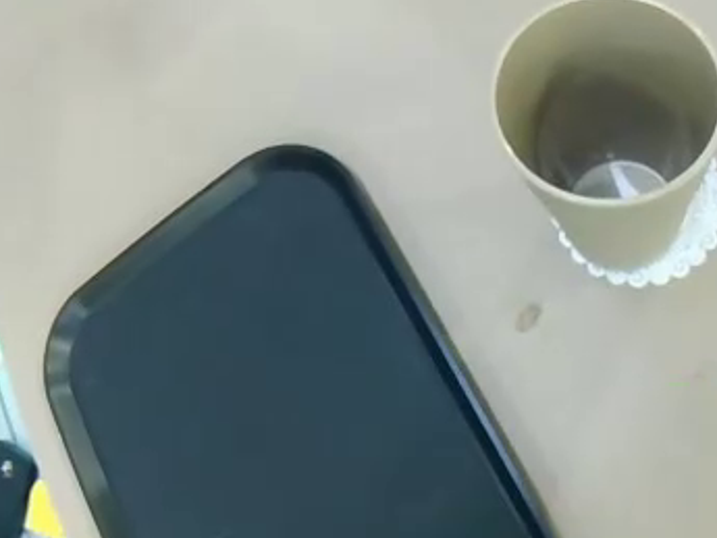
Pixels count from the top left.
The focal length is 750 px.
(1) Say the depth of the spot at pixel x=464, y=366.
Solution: The spot at pixel x=464, y=366 lies at roughly 40.8 centimetres from the camera.
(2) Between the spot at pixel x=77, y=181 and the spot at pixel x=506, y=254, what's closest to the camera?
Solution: Of the spot at pixel x=77, y=181 and the spot at pixel x=506, y=254, the one in front from the camera's view is the spot at pixel x=506, y=254.
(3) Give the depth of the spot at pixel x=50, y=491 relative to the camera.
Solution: From where the picture was taken, the spot at pixel x=50, y=491 is about 49.8 centimetres away.
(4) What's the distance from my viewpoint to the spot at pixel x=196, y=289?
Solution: The camera sees the spot at pixel x=196, y=289 at a depth of 48.2 centimetres.
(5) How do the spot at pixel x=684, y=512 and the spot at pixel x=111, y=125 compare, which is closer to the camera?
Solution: Comparing the spot at pixel x=684, y=512 and the spot at pixel x=111, y=125, the smaller distance from the camera belongs to the spot at pixel x=684, y=512.
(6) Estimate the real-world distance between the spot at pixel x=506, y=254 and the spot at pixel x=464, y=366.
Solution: The distance from the spot at pixel x=506, y=254 to the spot at pixel x=464, y=366 is 6.7 centimetres.
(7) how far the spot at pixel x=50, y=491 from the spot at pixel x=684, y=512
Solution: The 3D distance between the spot at pixel x=50, y=491 and the spot at pixel x=684, y=512 comes to 42.3 centimetres.
